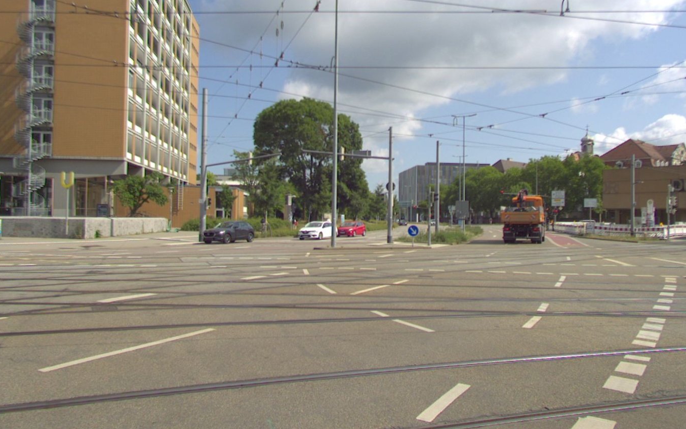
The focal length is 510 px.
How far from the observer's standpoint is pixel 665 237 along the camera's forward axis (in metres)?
48.1

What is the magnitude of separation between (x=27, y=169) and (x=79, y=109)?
8.26m

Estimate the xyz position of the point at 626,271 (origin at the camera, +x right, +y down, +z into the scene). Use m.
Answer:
(9.60, 1.86, 17.25)

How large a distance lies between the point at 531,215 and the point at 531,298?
23.7m

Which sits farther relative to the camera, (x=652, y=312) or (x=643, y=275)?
(x=643, y=275)

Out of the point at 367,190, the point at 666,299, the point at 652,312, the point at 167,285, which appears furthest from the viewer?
the point at 367,190

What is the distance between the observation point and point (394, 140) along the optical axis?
2669 cm

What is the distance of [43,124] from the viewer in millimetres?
53230

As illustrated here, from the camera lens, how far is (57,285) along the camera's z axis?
12.2 m

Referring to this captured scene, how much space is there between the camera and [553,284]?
13.6 m

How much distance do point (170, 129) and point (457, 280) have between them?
7078cm

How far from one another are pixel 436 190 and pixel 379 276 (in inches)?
912

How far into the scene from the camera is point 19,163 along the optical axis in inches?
2165

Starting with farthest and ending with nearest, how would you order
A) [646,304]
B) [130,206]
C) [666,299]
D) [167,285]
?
[130,206], [167,285], [666,299], [646,304]

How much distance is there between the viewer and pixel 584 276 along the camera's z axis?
609 inches

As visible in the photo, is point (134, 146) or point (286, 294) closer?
point (286, 294)

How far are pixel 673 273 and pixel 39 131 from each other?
195 ft

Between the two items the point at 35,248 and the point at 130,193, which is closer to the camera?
the point at 35,248

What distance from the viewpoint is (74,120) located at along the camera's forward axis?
5513cm

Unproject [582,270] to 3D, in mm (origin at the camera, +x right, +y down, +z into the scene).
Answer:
(8215, 1865, 17471)

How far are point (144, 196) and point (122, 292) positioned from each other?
47.9 metres

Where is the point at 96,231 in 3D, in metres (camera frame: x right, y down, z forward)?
(-17.47, 1.13, 35.67)

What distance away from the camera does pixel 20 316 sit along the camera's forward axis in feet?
27.3
